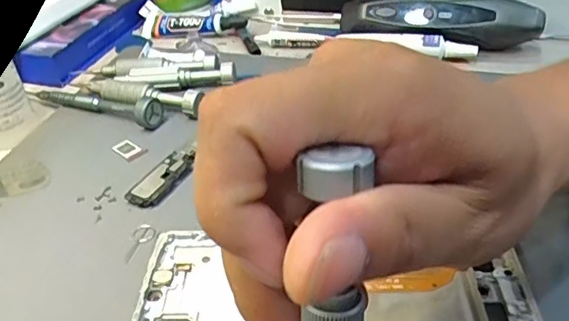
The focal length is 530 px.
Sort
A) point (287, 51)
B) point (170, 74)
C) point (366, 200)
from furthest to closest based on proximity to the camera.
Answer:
point (287, 51) → point (170, 74) → point (366, 200)

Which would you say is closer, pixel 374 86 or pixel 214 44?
pixel 374 86

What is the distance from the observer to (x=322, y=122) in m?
0.113

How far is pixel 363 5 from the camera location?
409 mm

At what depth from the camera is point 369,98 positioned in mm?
114

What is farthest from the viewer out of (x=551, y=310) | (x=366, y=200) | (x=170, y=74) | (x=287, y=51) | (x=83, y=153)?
(x=287, y=51)

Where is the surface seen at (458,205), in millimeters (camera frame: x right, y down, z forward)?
(40, 10, 121)

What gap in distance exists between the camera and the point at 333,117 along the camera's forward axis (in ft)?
0.371

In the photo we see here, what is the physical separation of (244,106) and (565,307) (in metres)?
0.172

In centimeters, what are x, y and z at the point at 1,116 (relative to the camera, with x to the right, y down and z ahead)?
(-17.3, -2.7, 32.2)

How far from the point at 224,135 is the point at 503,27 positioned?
0.330 m

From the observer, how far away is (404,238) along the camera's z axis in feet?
0.355

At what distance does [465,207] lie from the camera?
0.122 meters

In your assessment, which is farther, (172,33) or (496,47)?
(172,33)

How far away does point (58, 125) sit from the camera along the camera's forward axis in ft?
1.146

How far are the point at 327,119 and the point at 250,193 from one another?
23 mm

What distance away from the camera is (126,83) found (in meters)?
0.353

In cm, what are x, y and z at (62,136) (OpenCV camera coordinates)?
(-14.2, -1.5, 33.7)

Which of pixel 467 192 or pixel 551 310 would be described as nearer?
pixel 467 192

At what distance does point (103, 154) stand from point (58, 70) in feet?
0.379

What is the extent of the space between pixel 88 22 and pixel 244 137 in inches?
14.29

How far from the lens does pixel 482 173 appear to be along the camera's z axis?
0.396 ft
